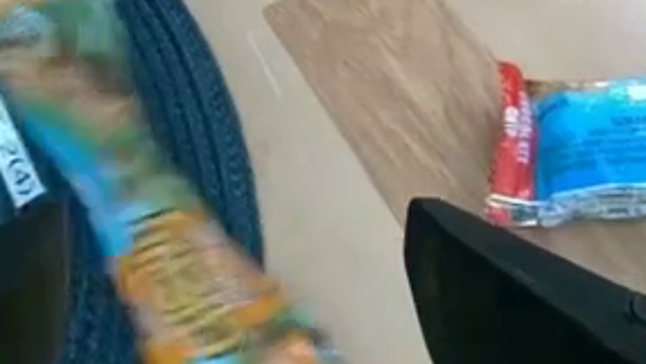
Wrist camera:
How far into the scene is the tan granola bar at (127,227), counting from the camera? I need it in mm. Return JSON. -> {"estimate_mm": 173}
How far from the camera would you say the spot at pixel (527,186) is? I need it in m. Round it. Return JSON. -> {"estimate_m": 0.18}
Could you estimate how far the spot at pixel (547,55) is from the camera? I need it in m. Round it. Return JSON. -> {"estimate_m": 0.21}
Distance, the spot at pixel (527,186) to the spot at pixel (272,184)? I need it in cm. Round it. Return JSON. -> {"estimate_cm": 6}
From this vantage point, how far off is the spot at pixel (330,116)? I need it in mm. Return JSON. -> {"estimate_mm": 204}
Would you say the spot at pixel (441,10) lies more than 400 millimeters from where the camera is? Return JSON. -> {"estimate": false}
